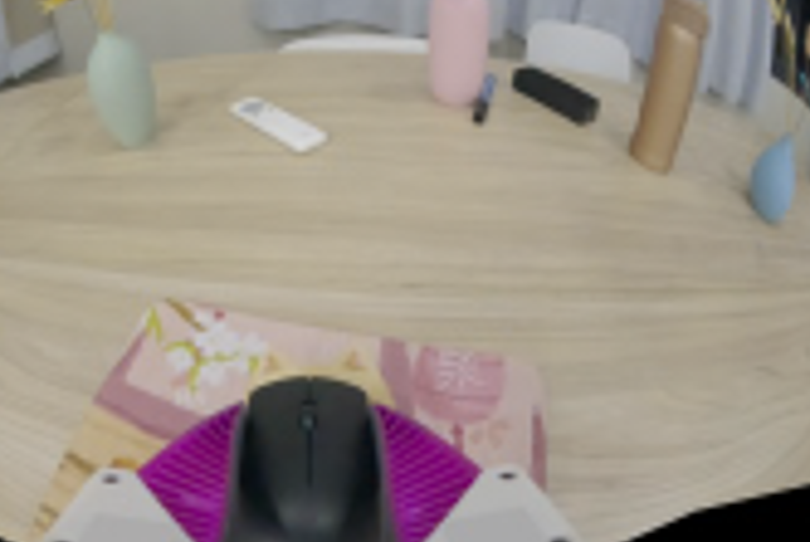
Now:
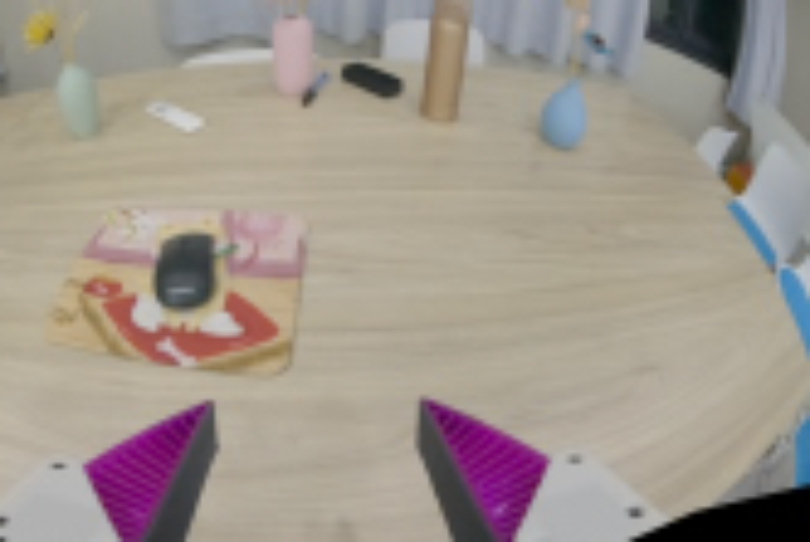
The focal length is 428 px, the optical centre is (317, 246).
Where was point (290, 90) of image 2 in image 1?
[453, 98]
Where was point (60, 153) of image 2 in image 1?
[92, 170]
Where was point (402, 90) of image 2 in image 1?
[598, 115]
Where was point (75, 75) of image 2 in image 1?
[116, 52]
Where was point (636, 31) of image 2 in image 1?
[763, 66]
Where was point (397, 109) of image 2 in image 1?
[598, 144]
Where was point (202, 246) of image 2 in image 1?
[353, 451]
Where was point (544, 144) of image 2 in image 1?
[754, 214]
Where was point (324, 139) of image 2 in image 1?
[524, 186]
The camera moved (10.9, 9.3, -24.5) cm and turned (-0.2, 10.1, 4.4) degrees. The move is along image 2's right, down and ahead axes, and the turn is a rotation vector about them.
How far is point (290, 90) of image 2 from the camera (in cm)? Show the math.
In image 1: (453, 98)
Lens distortion: too large to triangulate
Estimated depth ≈ 72.4 cm
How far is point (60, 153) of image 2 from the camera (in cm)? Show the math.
In image 1: (92, 170)
Lens distortion: too large to triangulate
Estimated depth ≈ 61.1 cm
